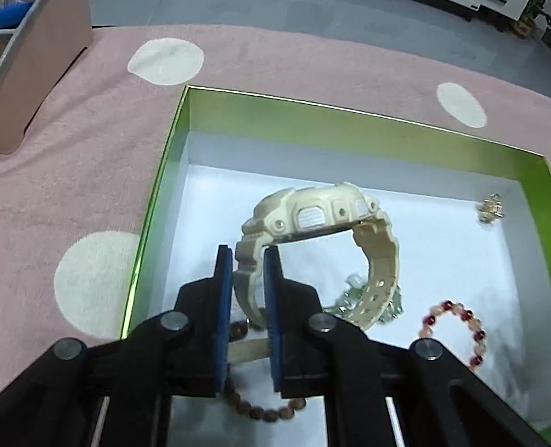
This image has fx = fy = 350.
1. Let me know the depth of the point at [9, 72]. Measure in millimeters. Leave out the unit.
169
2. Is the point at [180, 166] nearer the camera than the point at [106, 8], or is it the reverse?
point at [180, 166]
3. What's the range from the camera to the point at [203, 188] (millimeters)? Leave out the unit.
225
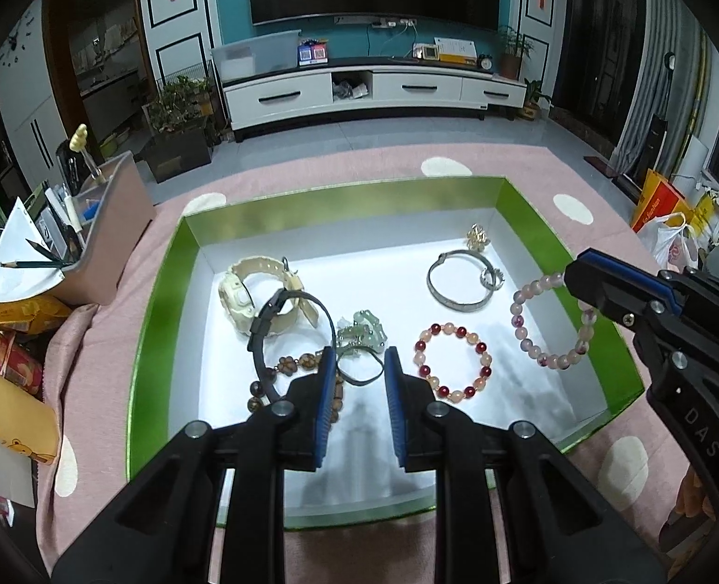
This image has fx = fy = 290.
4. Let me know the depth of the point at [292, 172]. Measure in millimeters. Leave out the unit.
340
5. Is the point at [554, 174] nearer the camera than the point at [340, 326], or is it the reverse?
point at [340, 326]
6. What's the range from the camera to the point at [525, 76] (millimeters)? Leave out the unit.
1557
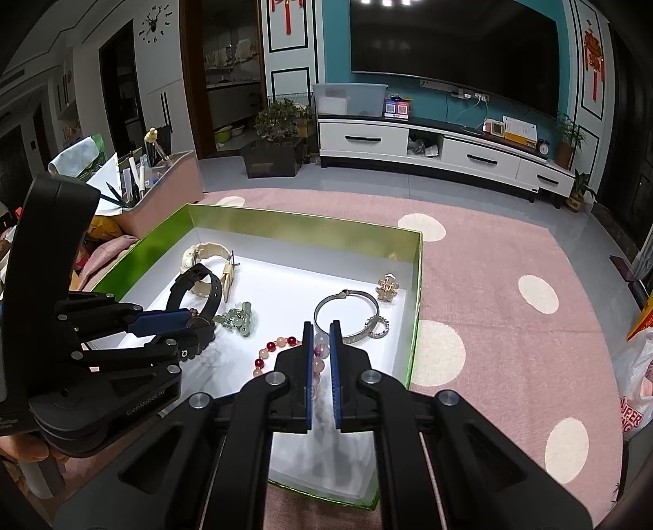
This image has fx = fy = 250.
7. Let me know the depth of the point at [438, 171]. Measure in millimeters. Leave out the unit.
1530
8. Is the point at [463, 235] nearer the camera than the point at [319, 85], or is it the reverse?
point at [463, 235]
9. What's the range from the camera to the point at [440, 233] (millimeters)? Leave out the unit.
328
